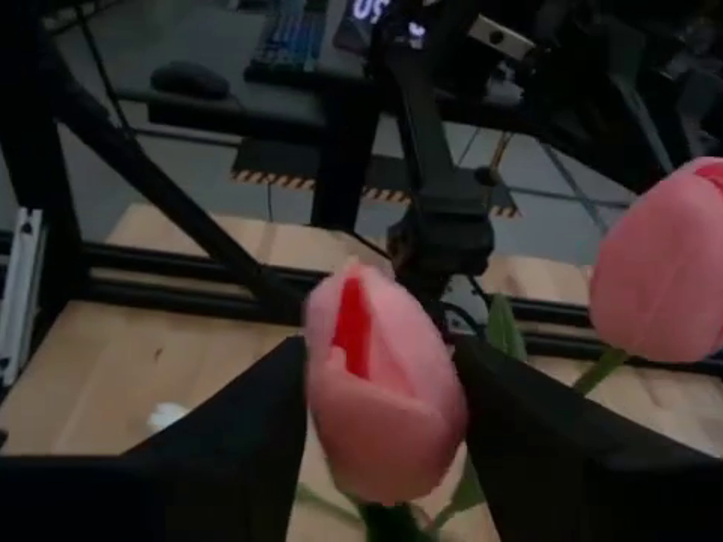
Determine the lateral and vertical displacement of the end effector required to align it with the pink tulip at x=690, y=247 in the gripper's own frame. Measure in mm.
71 mm right, 22 mm up
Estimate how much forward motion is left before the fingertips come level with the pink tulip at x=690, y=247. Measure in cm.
1 cm
